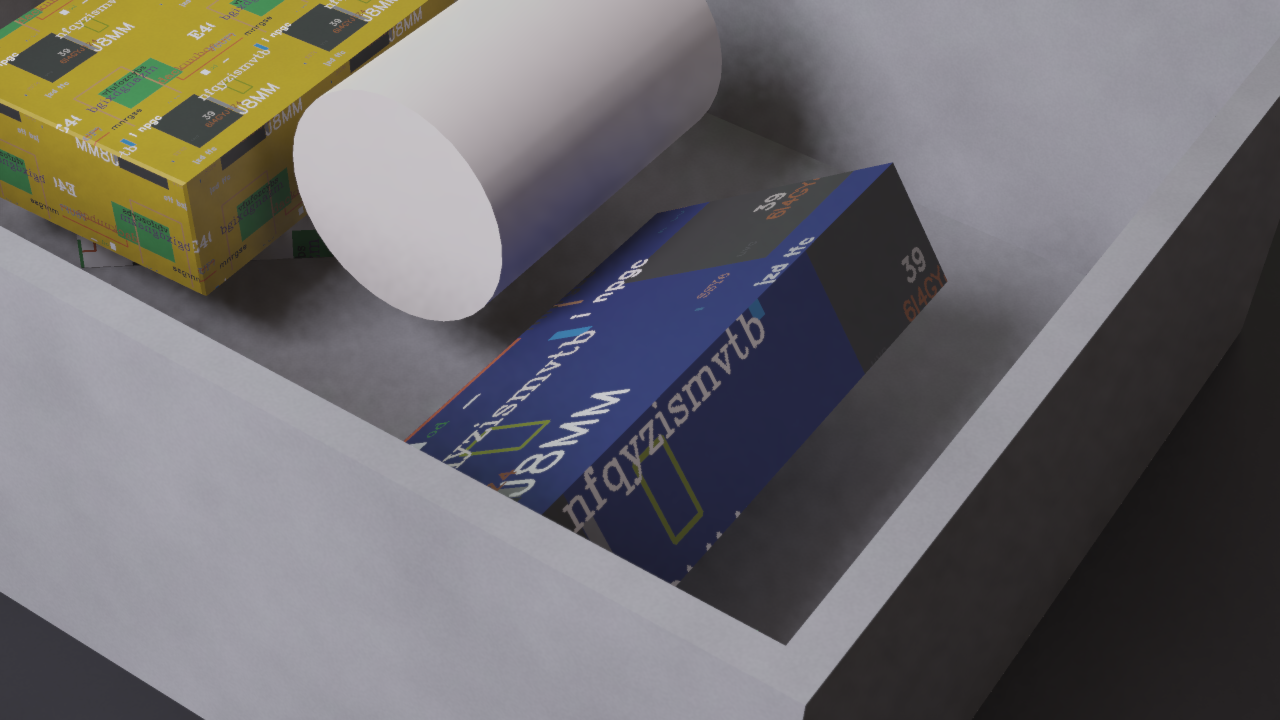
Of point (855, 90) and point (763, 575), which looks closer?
point (763, 575)

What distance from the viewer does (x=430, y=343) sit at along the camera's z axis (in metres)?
0.61

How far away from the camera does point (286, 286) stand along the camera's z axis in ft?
2.06

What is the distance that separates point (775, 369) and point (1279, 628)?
0.16 metres

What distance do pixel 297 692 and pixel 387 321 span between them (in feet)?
0.55

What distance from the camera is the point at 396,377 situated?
0.60m

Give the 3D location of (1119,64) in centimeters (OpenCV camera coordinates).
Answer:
(14.0, -8.6, 60.8)

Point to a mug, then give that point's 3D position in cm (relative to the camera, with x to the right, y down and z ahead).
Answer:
(496, 139), at (-3.7, -5.7, 54.3)

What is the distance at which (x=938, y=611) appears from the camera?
17.23 inches

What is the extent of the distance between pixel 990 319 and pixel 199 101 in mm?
244

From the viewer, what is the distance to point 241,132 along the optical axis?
571 millimetres

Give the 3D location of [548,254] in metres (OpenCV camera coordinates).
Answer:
(-0.028, -0.033, 0.648)

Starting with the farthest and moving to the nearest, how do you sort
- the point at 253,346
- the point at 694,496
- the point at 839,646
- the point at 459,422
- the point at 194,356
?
the point at 253,346 → the point at 459,422 → the point at 694,496 → the point at 194,356 → the point at 839,646

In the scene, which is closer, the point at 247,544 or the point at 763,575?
the point at 247,544

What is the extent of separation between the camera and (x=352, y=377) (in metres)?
0.60

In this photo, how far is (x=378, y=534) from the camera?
422 mm

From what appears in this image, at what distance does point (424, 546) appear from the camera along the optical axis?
0.41 meters

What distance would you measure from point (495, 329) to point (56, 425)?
17.4 cm
